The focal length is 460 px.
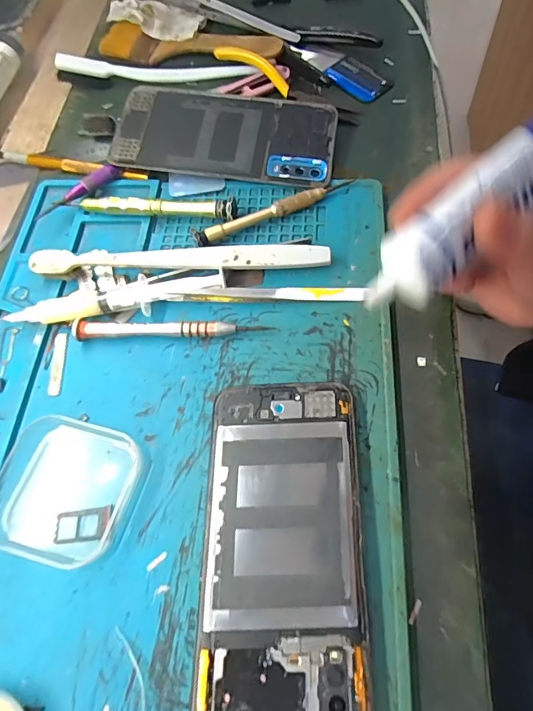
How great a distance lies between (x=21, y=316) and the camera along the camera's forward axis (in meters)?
0.287

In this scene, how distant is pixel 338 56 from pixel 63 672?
445mm

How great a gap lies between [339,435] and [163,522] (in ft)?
0.320

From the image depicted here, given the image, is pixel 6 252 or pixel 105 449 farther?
pixel 6 252

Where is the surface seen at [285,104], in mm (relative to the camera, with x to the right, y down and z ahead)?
(17, -191, 325)

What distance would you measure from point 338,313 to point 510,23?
131.7 cm

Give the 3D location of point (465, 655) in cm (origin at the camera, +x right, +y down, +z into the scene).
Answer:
(8.9, 12.9, 20.4)

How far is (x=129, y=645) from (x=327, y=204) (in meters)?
0.264

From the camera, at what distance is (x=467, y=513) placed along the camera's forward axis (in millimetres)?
224

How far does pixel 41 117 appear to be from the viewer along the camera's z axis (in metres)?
0.379

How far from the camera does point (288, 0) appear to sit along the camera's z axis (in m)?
0.396

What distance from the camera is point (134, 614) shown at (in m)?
0.232

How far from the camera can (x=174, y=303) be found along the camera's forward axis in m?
0.289

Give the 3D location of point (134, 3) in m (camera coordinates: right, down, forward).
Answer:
(-0.114, -0.316, 0.394)

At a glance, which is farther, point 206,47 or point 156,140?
point 206,47

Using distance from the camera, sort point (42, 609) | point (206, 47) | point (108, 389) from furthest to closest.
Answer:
point (206, 47) > point (108, 389) > point (42, 609)

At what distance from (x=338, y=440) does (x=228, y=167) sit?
204mm

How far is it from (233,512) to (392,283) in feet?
0.440

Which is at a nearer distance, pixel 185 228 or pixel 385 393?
pixel 385 393

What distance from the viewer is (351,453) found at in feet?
0.771

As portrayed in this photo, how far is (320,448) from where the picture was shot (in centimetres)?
23.7

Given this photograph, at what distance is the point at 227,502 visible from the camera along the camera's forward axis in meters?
0.235

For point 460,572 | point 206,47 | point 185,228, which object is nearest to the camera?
point 460,572
